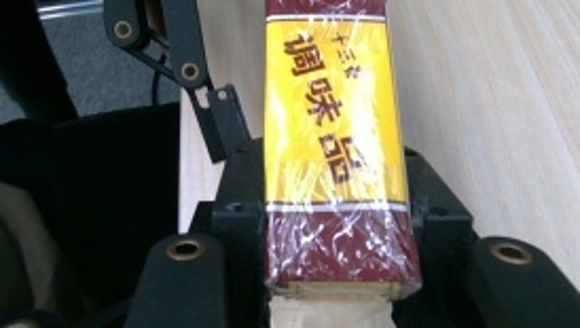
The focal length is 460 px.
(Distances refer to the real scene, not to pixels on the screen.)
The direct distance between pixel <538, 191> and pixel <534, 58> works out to 3 inches.
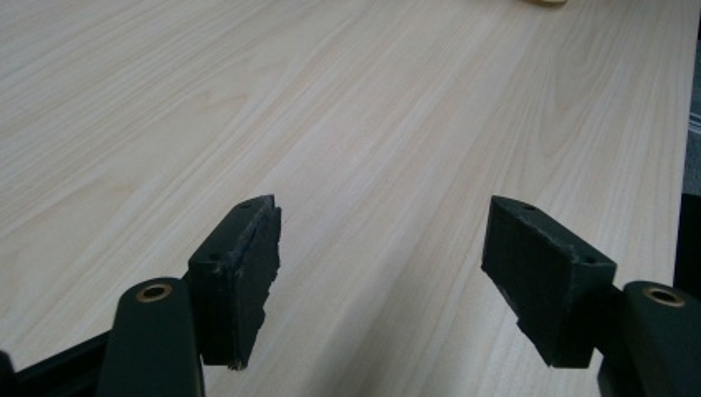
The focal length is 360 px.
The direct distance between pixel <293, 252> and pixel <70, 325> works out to 4 inches.
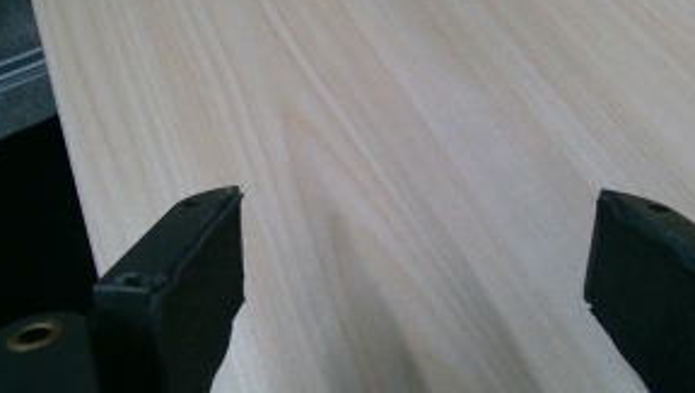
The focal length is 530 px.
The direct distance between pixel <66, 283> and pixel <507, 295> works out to 9 inches.
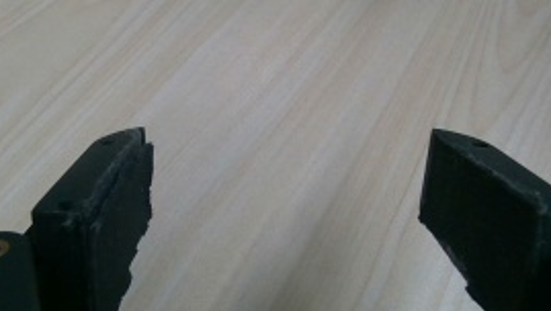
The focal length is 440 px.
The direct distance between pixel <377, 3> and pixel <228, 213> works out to 5 inches.
